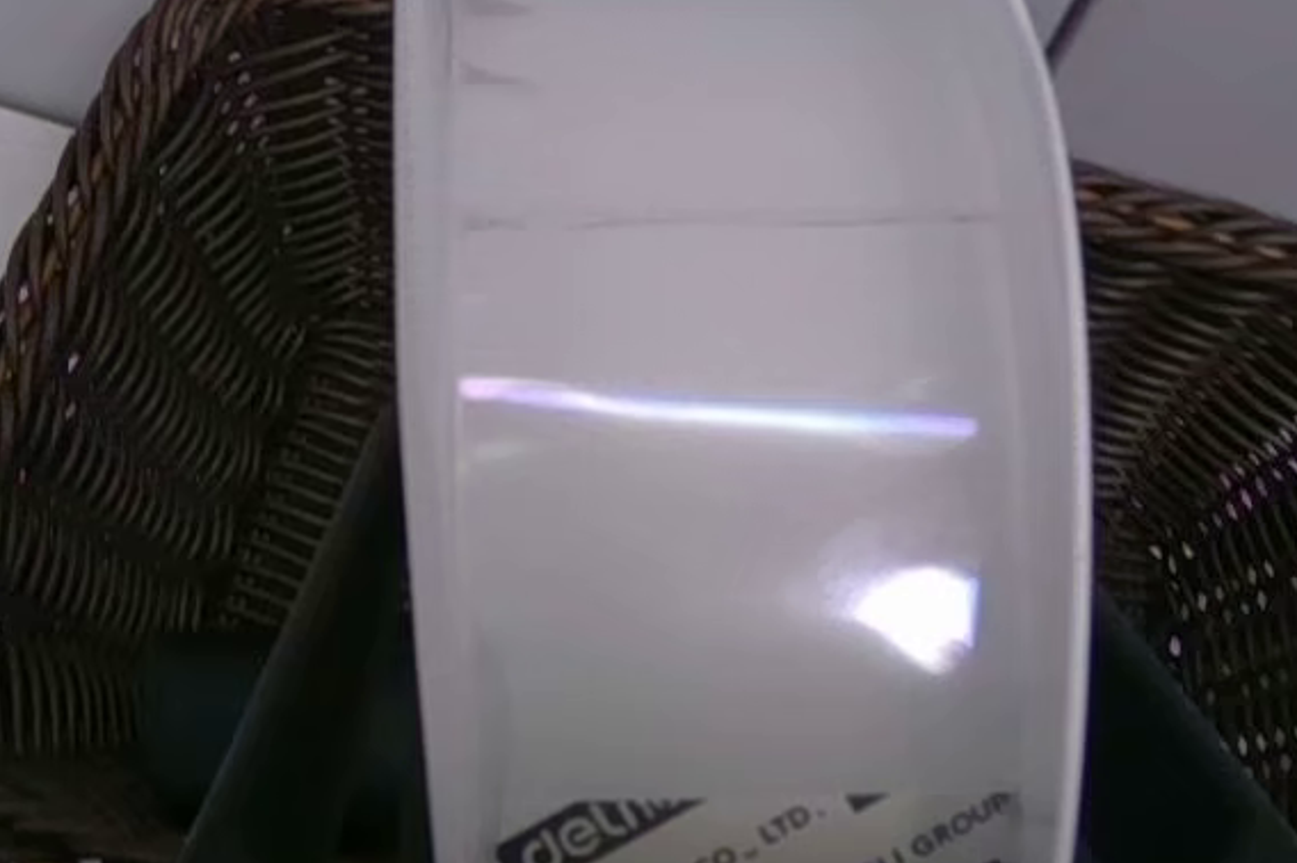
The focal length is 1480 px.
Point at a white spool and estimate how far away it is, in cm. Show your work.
Position in the image: (738, 236)
Opposite edges: (413, 563), (1088, 550)
Size in pixels = √((1088 - 413)² + (563 - 550)²) = 675 px
Physical size ≈ 3.5 cm
Distance from the camera = focal length · physical size / size in pixels = 1480 · 3.5 / 675 = 7.7 cm
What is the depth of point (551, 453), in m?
0.075
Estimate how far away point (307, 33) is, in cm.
32.6
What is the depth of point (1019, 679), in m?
0.075
